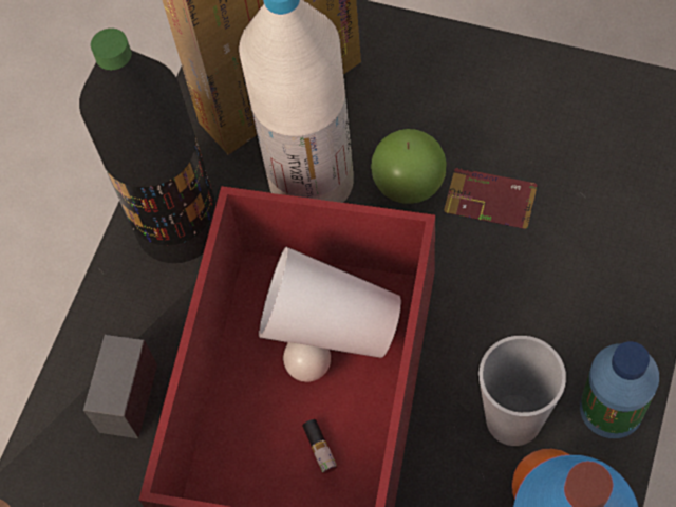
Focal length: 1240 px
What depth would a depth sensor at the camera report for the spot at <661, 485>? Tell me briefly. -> The depth is 1.753 m.
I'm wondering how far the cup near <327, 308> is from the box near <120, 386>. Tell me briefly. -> That's roughly 0.202 m.
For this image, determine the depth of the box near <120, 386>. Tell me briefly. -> It's about 1.122 m away.
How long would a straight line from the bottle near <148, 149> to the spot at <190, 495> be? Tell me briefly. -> About 0.322 m apart.
